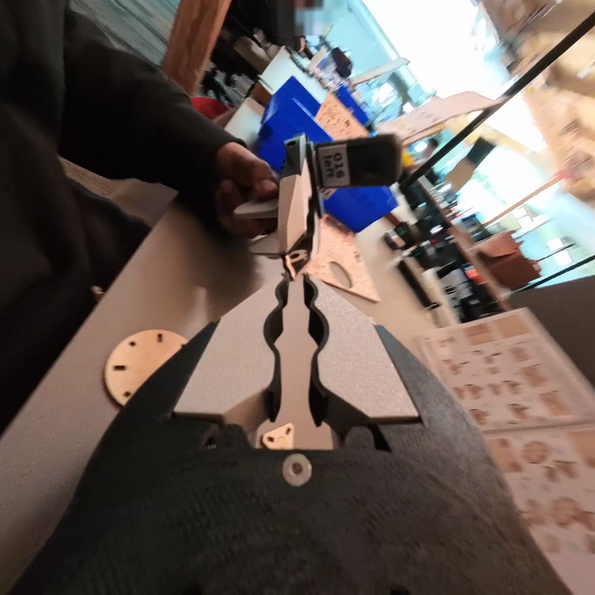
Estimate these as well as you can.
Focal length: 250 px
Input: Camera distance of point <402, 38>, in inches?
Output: 178.0 inches, roughly.
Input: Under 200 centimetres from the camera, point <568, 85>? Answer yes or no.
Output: no
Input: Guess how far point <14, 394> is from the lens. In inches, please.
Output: It's roughly 4.7 inches from the lens.
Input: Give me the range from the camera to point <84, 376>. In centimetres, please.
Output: The camera is 13.5 centimetres from point <84, 376>.
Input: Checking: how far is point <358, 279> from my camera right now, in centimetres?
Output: Somewhere near 42.7 centimetres.
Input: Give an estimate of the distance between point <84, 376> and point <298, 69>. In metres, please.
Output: Around 1.666 metres.
